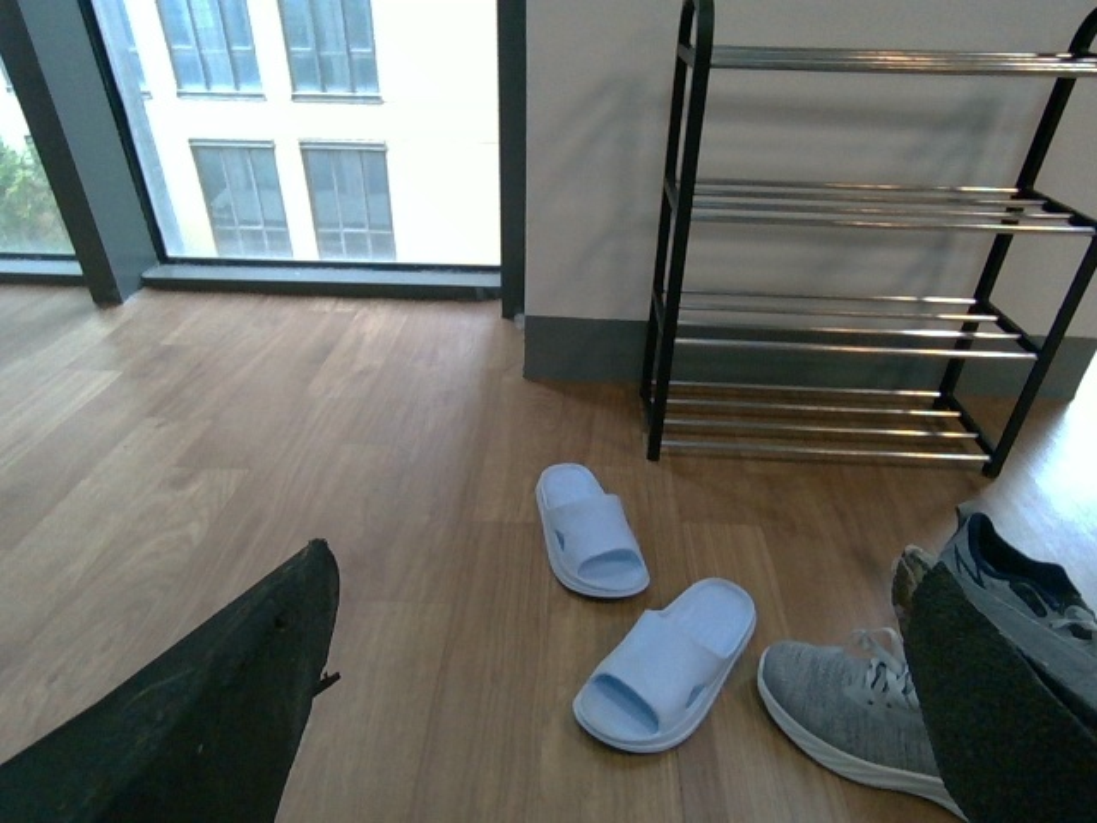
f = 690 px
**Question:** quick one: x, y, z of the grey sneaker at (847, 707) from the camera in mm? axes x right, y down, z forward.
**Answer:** [256, 246, 581]

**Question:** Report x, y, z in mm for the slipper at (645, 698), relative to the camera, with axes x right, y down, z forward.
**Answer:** [82, 236, 576]

